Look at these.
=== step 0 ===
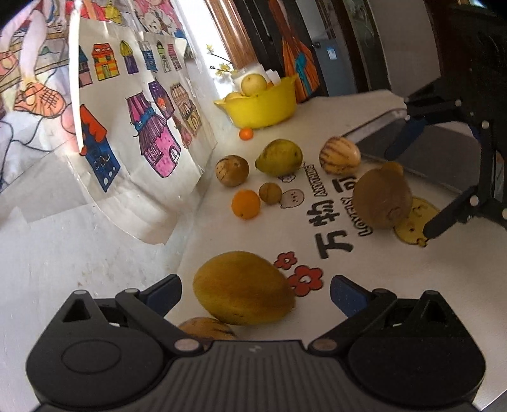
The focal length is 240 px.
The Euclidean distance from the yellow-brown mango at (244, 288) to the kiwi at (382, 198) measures 0.13 m.
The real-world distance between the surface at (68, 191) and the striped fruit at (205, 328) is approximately 0.15 m.
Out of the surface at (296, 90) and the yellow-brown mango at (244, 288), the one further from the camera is the surface at (296, 90).
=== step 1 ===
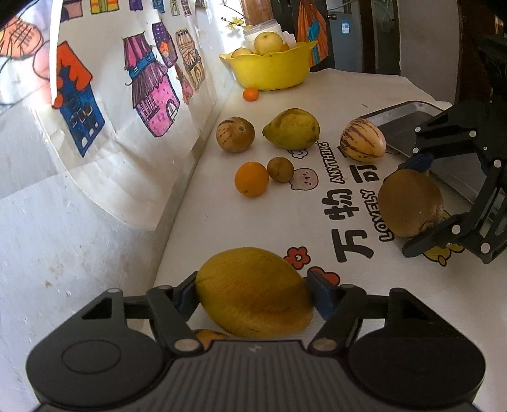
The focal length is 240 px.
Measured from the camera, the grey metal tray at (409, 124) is 0.29 m away.
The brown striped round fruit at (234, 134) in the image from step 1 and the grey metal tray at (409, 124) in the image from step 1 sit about 0.28 m from each other.
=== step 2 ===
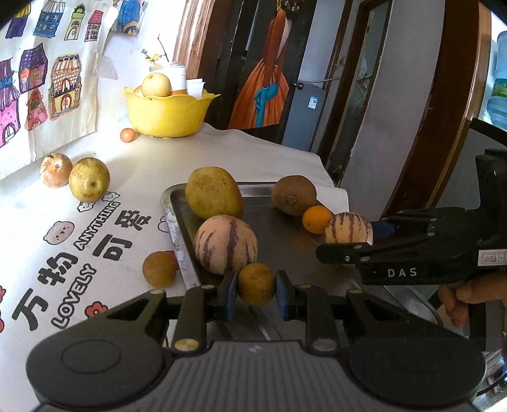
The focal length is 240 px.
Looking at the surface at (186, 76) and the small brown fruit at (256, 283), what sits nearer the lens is the small brown fruit at (256, 283).
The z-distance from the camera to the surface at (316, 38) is 1.83 m.
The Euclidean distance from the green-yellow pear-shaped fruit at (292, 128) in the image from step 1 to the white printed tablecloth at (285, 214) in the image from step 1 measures 0.11 m.
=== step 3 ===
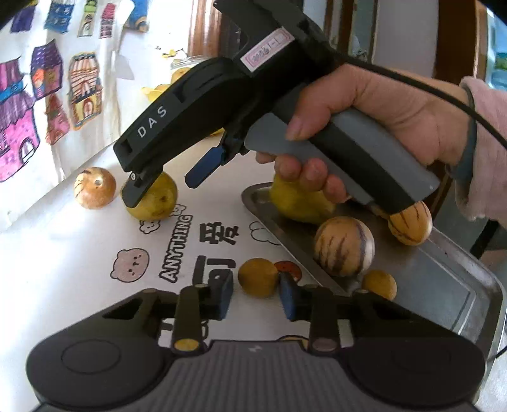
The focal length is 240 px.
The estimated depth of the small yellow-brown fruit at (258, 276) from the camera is 0.15 m.
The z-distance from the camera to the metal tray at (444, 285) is 0.18 m.
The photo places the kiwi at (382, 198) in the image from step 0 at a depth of 0.18 m.
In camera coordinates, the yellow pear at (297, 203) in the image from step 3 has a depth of 0.22 m.
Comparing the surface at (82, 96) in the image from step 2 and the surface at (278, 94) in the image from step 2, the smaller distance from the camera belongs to the surface at (82, 96) in the image from step 2.
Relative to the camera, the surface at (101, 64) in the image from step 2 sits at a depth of 0.31 m.
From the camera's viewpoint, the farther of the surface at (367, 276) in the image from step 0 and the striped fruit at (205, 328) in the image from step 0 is the surface at (367, 276) in the image from step 0.
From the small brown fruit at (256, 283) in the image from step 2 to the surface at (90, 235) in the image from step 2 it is 0.17 m.
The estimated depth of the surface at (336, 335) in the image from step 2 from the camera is 0.06 m.
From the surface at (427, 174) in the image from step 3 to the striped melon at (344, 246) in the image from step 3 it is 0.08 m.
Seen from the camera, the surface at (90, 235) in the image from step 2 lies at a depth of 0.19 m.
